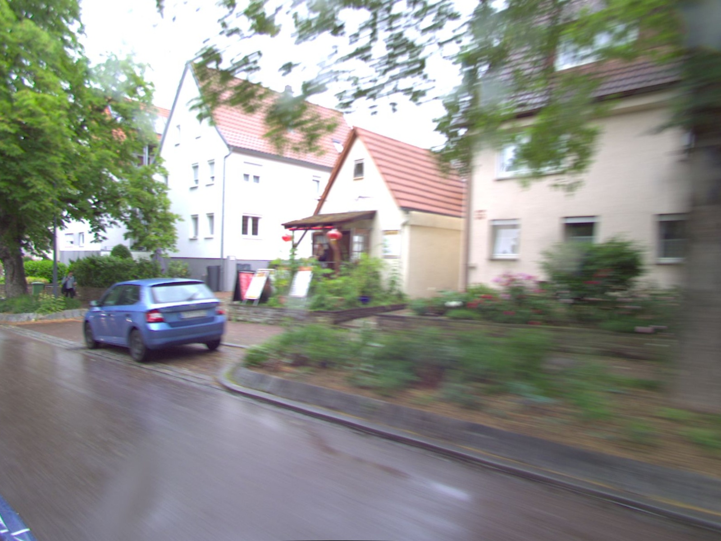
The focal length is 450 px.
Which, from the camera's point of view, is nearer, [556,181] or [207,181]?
[556,181]

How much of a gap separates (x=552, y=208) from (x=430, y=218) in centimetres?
401

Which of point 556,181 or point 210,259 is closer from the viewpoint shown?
point 556,181

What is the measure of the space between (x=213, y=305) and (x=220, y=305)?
0.18 m

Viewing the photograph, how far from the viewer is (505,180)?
12.5 metres

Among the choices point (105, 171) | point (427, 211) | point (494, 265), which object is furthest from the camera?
point (105, 171)

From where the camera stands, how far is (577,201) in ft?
37.3

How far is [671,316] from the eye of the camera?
23.8ft

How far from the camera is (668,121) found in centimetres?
398

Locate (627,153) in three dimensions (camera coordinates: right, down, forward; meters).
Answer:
(6.16, -2.62, 10.68)

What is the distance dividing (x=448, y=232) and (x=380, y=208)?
2.66 m

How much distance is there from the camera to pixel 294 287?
1244cm

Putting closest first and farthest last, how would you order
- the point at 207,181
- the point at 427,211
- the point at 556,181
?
the point at 556,181, the point at 427,211, the point at 207,181

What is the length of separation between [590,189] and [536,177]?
4.40 ft

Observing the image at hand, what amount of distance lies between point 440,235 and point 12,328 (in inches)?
553

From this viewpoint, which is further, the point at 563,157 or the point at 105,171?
the point at 105,171

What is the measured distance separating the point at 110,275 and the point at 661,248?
19722mm

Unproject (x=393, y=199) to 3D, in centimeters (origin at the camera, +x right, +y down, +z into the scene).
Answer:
(105, -223, 1451)

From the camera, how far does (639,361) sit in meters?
6.89

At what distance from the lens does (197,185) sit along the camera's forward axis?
76.3 feet

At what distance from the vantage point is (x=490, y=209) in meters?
12.7

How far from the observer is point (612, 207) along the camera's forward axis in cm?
1086

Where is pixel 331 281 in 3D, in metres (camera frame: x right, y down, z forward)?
(-0.92, 0.33, 14.29)
